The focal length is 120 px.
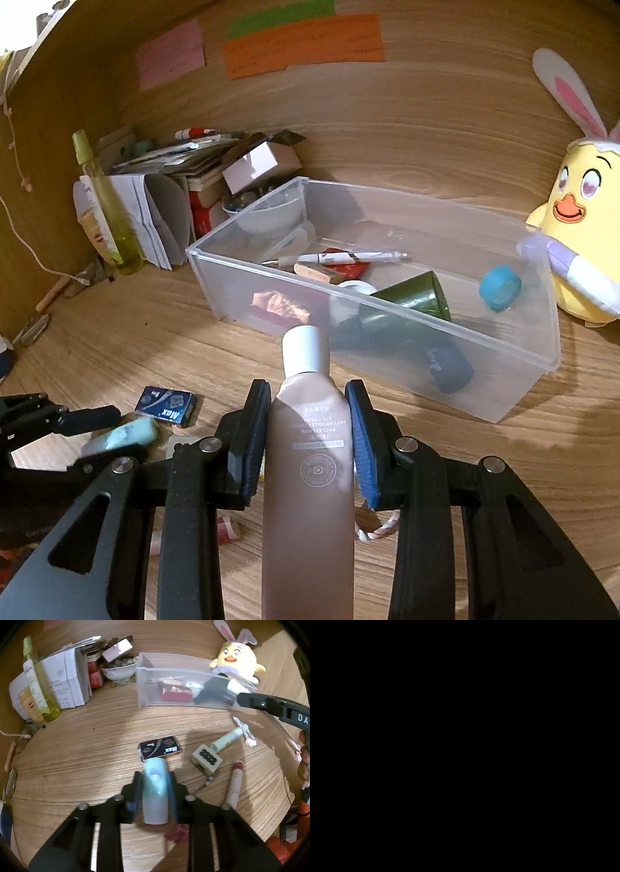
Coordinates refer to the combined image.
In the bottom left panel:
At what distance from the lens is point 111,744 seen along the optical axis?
157 millimetres

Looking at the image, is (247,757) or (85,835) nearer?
(85,835)

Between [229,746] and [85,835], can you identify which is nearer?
[85,835]

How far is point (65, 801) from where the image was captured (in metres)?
0.104

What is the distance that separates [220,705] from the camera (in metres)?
0.212

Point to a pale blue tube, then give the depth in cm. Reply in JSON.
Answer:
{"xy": [155, 791], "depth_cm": 10.6}

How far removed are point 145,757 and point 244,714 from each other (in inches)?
10.33

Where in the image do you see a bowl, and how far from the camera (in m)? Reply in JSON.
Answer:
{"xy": [118, 671], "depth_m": 0.234}

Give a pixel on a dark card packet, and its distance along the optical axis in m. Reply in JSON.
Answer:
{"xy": [160, 748], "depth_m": 0.147}

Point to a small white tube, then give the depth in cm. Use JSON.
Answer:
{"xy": [226, 740], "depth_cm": 14.9}

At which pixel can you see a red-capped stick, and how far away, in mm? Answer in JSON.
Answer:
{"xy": [235, 785], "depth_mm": 110}

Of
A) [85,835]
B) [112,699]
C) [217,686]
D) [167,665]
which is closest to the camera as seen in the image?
[85,835]

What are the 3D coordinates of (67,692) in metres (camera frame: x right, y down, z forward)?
(-0.184, -0.111, 0.182)

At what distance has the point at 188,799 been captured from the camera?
0.240 feet

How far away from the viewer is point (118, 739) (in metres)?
0.164

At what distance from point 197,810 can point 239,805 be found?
0.095 m

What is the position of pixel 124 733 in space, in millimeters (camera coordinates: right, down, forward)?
(-45, -18, 171)

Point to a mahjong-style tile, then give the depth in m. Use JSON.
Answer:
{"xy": [205, 758], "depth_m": 0.128}

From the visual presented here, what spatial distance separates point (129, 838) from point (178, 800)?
0.069m

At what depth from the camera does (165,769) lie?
125 millimetres

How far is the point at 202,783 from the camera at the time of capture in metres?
0.127

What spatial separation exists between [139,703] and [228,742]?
0.158 metres

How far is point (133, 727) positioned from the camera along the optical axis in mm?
178
